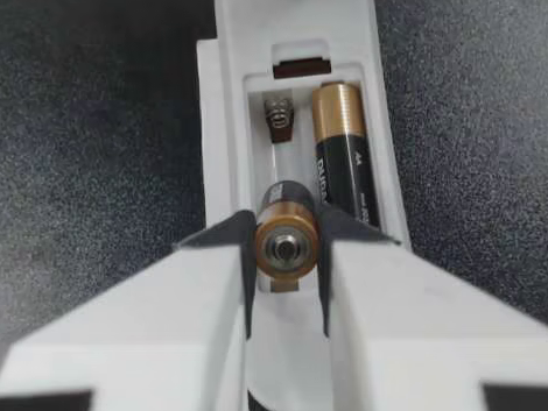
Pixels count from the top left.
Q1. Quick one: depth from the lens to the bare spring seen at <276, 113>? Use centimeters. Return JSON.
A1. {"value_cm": 20.6}

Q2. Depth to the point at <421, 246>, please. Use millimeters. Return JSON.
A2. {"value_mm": 206}

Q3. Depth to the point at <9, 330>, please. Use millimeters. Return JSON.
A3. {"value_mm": 202}

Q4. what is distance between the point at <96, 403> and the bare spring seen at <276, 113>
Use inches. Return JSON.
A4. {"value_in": 5.9}

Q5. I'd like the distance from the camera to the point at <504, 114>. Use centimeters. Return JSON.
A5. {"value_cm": 22.2}

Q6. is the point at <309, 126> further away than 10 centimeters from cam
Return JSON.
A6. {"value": true}

